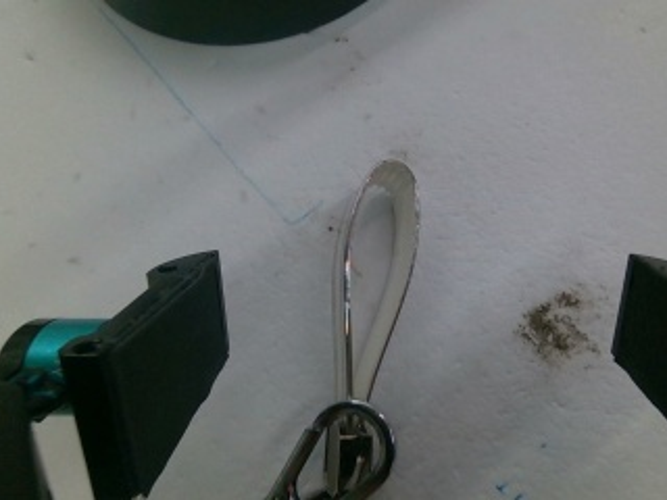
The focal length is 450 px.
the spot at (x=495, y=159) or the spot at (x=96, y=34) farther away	the spot at (x=96, y=34)
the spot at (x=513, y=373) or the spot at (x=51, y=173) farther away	the spot at (x=51, y=173)
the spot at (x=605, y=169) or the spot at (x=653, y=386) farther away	the spot at (x=605, y=169)
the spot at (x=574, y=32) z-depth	16.1 cm
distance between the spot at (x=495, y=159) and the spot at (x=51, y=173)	15.7 cm
